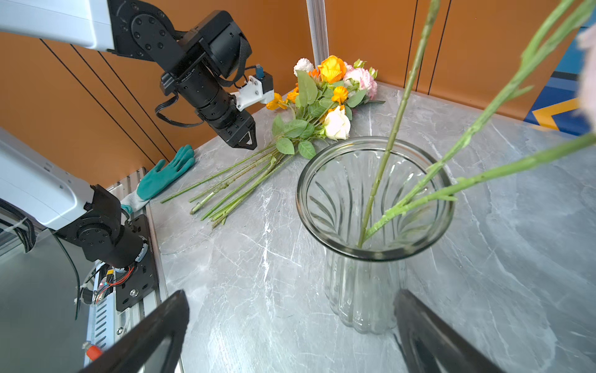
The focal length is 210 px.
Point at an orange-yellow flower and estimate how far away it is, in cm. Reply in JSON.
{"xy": [332, 67], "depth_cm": 51.9}
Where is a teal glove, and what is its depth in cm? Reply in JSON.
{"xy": [162, 175], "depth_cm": 57.6}
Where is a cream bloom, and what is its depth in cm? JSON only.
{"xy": [336, 123], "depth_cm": 47.2}
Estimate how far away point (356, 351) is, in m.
0.258
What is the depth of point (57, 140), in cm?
52.1
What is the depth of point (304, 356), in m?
0.267
